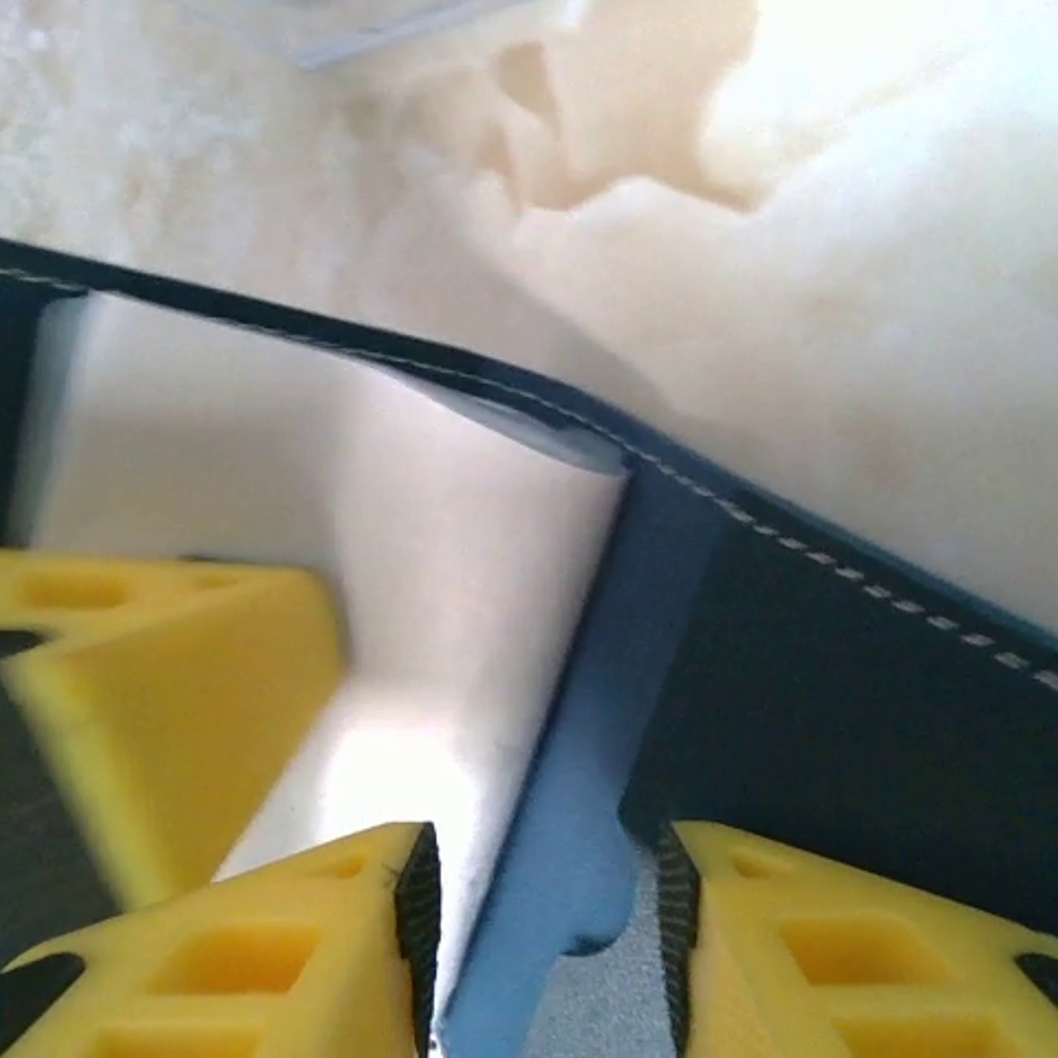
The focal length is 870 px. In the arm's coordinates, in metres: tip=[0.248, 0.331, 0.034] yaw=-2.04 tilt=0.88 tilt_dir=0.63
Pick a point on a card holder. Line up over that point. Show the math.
Card holder: at (779, 682)
Going straight down, the gripper lands at: (633, 830)
Offset right in the picture ≈ 0.019 m
Offset up in the picture ≈ 0.022 m
Picture right, in the arm's axes = (cos(yaw), sin(yaw)) = (cos(-2.04), sin(-2.04)) = (-0.452, -0.892)
Picture up, in the arm's axes = (-sin(yaw), cos(yaw)) = (0.892, -0.452)
Move = offset right · picture right + offset up · picture up = 0.019 · (-0.452, -0.892) + 0.022 · (0.892, -0.452) = (0.011, -0.027) m
Goal = tip + move = (0.248, 0.331) + (0.011, -0.027) = (0.259, 0.304) m
Distance to move = √(0.011² + (-0.027)²) = 0.029 m
Lined up already (within 0.02 m)? 0.029 ≥ 0.02, so no
